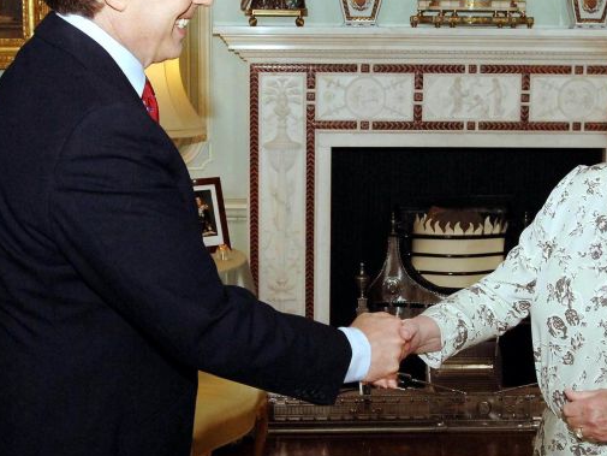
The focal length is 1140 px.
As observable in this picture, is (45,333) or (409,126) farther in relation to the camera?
(409,126)

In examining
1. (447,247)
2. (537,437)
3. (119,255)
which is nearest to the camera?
(119,255)

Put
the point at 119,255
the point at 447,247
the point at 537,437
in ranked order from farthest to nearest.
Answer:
the point at 447,247, the point at 537,437, the point at 119,255

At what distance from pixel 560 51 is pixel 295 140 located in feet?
4.04

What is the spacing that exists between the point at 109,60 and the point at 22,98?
0.15 meters

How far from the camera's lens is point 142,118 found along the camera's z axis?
1.71 meters

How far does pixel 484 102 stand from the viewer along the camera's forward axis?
5007 mm

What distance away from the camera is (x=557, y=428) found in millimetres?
2145

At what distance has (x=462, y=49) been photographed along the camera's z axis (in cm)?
491

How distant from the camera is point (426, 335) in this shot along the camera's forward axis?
2208mm

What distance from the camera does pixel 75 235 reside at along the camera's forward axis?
1671 millimetres

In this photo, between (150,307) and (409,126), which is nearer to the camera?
(150,307)

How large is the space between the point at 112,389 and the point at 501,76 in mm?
3522

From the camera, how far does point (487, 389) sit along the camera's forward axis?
4857 mm

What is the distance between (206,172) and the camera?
17.4 feet

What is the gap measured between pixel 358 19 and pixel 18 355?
342 cm

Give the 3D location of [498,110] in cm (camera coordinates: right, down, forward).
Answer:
(87, -53, 501)

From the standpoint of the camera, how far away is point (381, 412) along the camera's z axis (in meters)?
4.83

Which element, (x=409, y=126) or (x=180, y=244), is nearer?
(x=180, y=244)

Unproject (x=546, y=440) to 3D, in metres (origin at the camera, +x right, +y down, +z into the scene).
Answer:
(0.47, 0.41, 2.18)

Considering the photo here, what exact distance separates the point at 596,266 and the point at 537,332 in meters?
0.18

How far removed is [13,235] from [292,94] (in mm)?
3332

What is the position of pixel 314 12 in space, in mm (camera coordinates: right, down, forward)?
(49, -981, 5182)
